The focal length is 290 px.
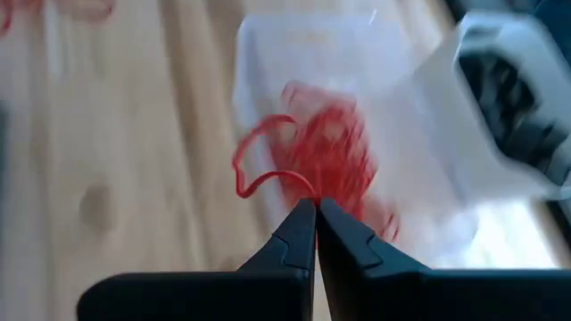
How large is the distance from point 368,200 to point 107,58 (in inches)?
10.11

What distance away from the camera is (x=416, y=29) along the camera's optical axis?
1.297 ft

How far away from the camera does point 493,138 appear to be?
282mm

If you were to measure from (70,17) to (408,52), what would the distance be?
14.20 inches

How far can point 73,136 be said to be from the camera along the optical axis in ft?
0.686

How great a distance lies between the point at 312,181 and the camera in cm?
24.6

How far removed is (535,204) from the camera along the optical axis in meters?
0.357

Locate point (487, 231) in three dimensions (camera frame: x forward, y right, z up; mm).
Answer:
(315, 215, -77)

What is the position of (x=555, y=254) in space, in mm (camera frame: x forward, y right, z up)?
(338, 310, -109)

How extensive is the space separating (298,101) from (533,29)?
301mm

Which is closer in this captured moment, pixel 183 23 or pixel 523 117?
pixel 183 23

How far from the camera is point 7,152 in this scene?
0.193 meters

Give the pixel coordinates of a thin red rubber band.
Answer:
(263, 160)

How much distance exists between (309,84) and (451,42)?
157 millimetres

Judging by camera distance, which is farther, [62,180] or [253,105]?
[253,105]

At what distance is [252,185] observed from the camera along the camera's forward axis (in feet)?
0.795

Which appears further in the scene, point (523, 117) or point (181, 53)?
point (523, 117)

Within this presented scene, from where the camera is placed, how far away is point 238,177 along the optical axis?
241 mm
